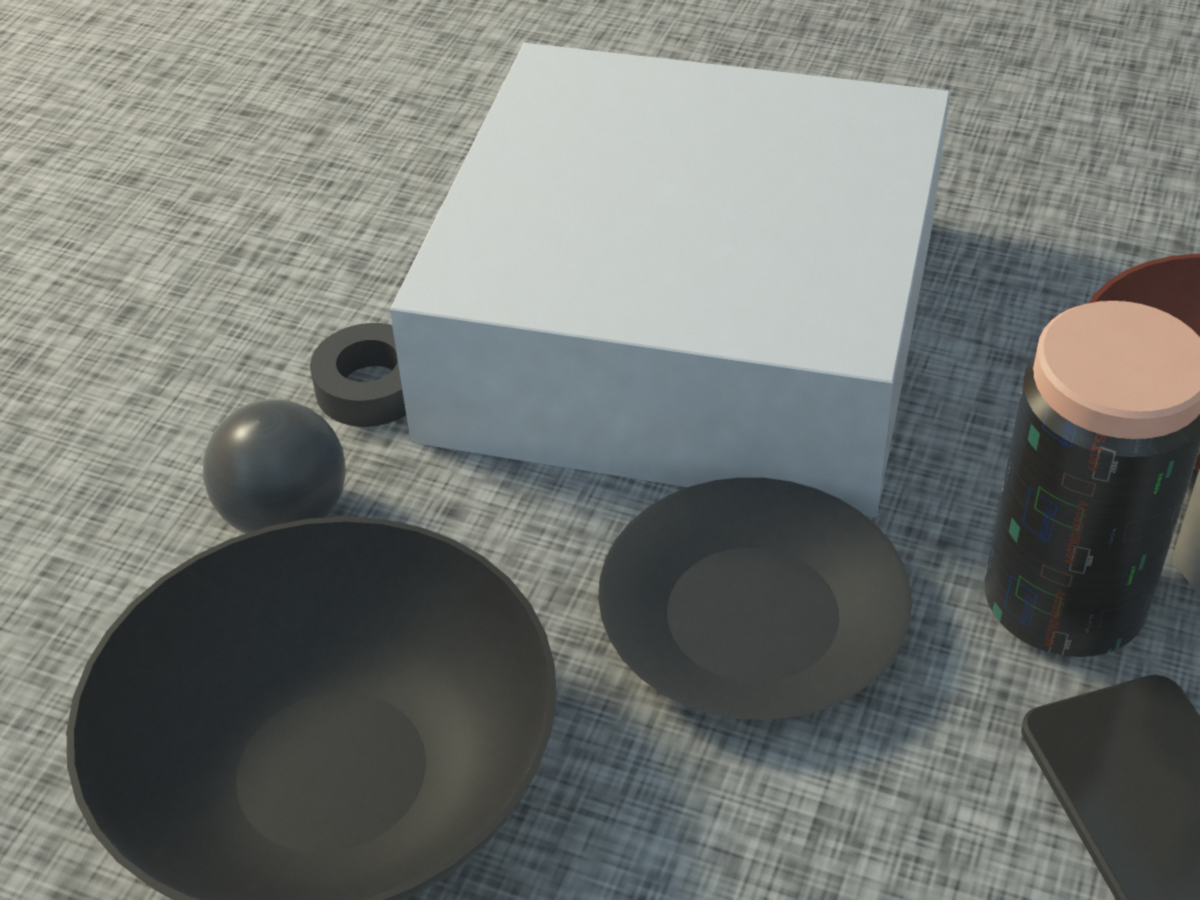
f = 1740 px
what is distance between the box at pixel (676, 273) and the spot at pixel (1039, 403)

Approximately 20.3 cm.

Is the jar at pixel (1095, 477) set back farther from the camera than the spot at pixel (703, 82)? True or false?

false

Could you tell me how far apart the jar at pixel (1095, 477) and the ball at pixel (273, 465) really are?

They're about 36.0 cm apart.

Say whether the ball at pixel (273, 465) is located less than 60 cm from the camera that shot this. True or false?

false

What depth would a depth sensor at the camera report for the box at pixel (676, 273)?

Maybe 82.7 cm.

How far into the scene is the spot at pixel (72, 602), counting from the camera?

Close to 81.6 cm.

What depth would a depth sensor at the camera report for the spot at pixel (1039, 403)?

It's 69.5 cm away.

